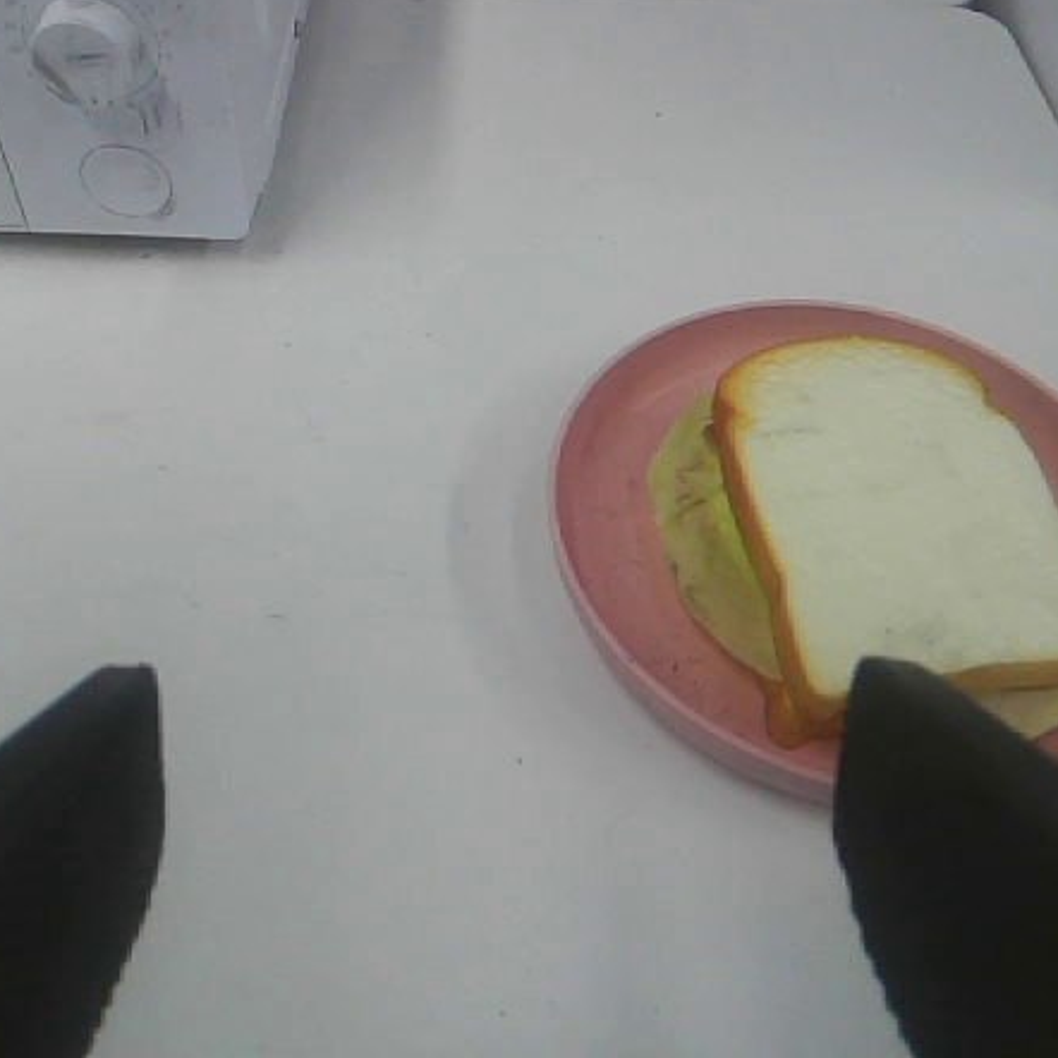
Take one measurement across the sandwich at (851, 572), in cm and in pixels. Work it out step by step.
Real span ≈ 12.3 cm
Endpoints: (728, 651), (1035, 456)
Span in pixels = sqrt((1035 - 728)^2 + (651 - 456)^2) = 364 px
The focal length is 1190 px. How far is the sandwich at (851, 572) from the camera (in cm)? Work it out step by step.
Depth = focal length * real span / span in pixels = 1190 * 12.3 / 364 = 40.2 cm
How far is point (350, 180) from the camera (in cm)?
56.9
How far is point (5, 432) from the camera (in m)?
0.459
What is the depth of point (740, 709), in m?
0.384
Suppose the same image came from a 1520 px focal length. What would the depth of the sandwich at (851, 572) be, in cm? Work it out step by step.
Depth = focal length * real span / span in pixels = 1520 * 12.3 / 364 = 51.4 cm
